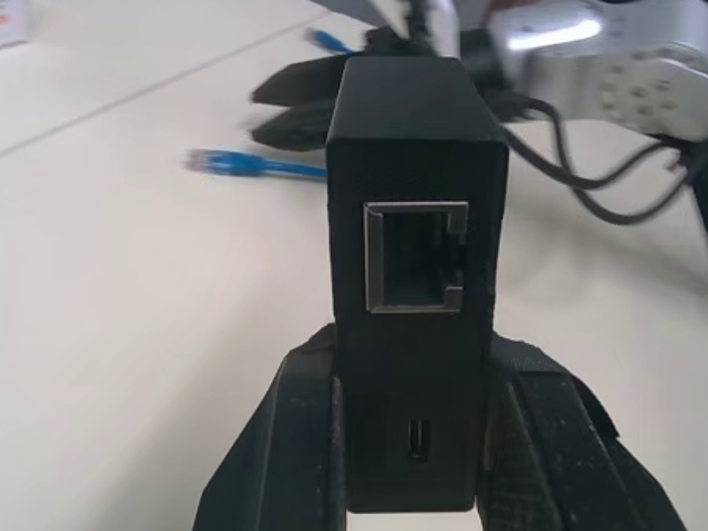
camera to pixel column 469, row 204 distance pls

about 2.9 in

Range to the small black box @ column 411, row 232? Not visible? Then just say 'n/a'.

about 3.0 in

